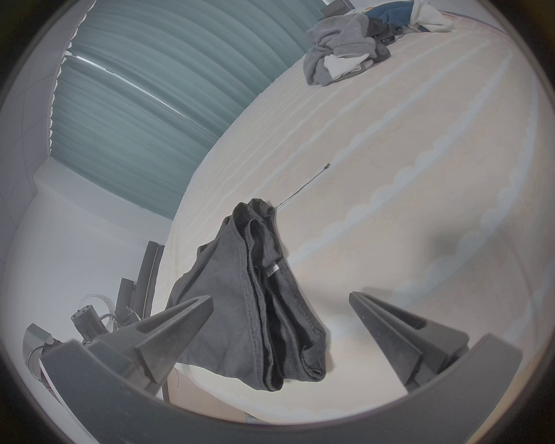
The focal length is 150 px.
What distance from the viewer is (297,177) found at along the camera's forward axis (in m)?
0.20

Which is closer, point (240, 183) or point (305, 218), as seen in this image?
point (305, 218)

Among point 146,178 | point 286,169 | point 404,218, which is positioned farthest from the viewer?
point 146,178

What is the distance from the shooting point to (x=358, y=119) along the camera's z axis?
163 millimetres

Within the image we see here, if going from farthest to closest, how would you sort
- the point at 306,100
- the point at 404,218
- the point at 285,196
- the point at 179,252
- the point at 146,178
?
1. the point at 146,178
2. the point at 179,252
3. the point at 306,100
4. the point at 285,196
5. the point at 404,218

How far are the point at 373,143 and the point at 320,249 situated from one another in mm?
130

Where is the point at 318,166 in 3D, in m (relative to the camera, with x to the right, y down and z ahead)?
(0.053, -0.072, 0.183)

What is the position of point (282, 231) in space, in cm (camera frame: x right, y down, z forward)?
(0.6, 1.1, 18.2)

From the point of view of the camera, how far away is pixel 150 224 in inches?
74.14

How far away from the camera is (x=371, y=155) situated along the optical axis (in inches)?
5.28

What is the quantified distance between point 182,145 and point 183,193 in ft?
2.34

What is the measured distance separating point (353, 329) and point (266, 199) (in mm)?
197

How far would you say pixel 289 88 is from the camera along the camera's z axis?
44.7cm

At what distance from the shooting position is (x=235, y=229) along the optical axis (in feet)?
0.57

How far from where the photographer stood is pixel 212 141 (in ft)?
4.61

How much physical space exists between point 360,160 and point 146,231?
264.3 centimetres

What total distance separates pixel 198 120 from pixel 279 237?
1649 mm

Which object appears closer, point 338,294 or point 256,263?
point 338,294

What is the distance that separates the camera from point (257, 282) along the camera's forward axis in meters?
0.13

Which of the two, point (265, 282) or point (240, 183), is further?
point (240, 183)

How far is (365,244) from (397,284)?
0.128 ft

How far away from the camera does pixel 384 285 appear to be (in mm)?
87

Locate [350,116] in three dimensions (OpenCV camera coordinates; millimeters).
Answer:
(105, -152, 175)
